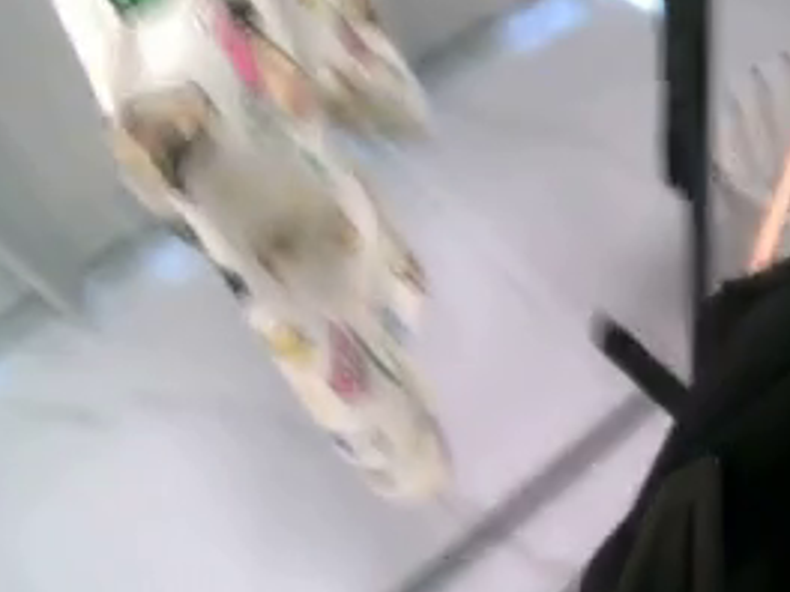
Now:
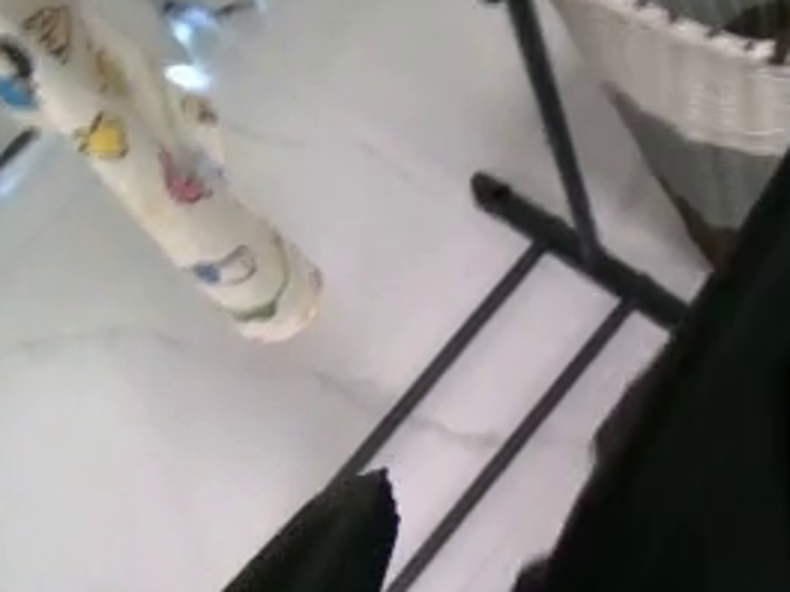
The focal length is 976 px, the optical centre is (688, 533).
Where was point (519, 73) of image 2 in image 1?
[654, 231]
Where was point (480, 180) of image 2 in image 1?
[605, 322]
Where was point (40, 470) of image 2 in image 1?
[131, 519]
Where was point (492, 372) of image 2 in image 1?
[581, 505]
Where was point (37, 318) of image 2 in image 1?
[161, 374]
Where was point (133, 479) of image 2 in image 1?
[218, 544]
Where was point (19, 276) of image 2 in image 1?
[153, 332]
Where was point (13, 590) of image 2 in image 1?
out of view
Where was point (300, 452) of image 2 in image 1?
[384, 548]
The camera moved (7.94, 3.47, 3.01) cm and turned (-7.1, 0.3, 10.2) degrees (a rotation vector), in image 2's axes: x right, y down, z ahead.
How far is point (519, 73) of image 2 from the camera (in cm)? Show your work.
Same point in image 1: (654, 231)
Lens distortion: small
Corrected for the turn = (654, 231) rotated by (7.1, -0.3, -10.2) degrees = (581, 105)
Shift in x = 581 - 519 = 62 px
Pixels from centre = 581 - 688 = -107 px
Depth = (focal length × move right - pixels from centre × move ahead) / shift = (976 × 7.94 - (-107) × 3.01) / 62 = (7749.44 - (-322.07)) / 62 = 8071.51 / 62 = 130.2 cm
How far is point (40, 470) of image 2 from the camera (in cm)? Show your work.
Same point in image 1: (131, 519)
Lens distortion: too large to triangulate
Depth by eye ≈ 116.7 cm
